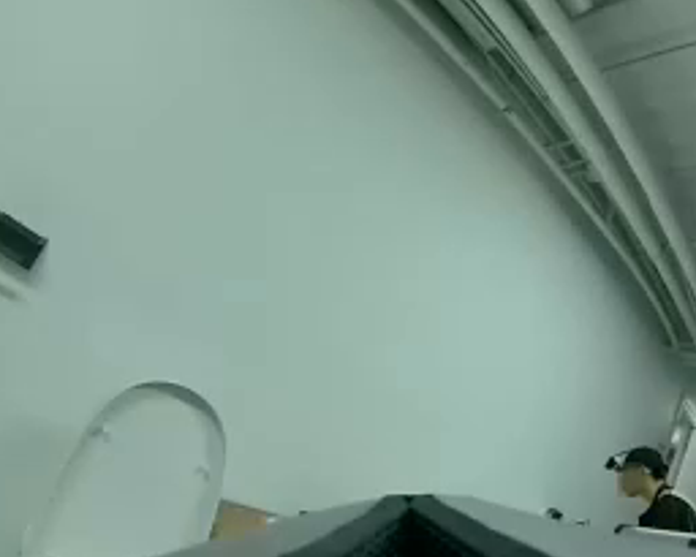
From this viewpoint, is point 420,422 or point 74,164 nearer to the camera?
point 74,164

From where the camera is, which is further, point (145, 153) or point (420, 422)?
point (420, 422)

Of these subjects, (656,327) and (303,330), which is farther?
(656,327)

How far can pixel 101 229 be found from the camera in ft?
3.424

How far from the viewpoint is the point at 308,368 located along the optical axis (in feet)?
4.388

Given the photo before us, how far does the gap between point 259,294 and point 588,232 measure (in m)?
1.930

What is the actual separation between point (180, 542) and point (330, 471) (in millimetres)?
605

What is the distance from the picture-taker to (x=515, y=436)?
185.4 cm

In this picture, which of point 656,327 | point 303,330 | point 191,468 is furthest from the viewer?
point 656,327

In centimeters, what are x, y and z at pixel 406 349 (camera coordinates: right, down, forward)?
(21.9, 26.8, 152.7)

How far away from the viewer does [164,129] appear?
111.4 centimetres

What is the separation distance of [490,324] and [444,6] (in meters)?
1.383

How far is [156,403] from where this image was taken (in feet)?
2.980

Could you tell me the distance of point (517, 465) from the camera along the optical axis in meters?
1.875

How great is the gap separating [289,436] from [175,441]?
45.9cm

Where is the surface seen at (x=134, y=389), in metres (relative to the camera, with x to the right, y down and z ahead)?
(-0.488, 0.247, 0.878)

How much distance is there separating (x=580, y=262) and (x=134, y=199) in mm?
2169

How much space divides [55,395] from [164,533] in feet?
1.524

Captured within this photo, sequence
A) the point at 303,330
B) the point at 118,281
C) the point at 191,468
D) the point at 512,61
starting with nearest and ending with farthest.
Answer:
the point at 191,468 < the point at 118,281 < the point at 303,330 < the point at 512,61

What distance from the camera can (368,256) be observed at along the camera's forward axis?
144.4 cm

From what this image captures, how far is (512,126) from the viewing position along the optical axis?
71.93 inches

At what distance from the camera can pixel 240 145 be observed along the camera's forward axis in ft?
4.006

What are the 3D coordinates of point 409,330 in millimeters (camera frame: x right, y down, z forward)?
(230, 196, 1535)
